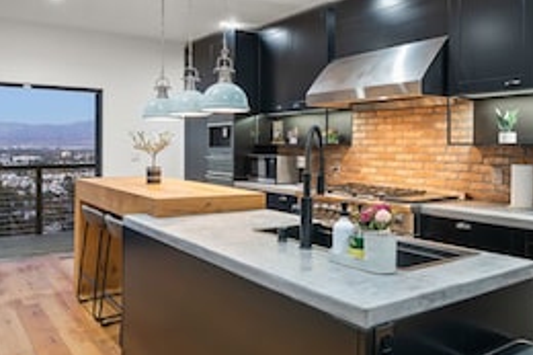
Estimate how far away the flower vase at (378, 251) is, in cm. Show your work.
Edge pixels: (380, 230), (380, 273)
Actual size ≈ 13.5 cm
Apparent size = 273 - 230 = 43 px
Focal length ≈ 500 px
Distance from the camera = focal length × actual size / apparent size = 500 × 13.5 / 43 = 157.0 cm
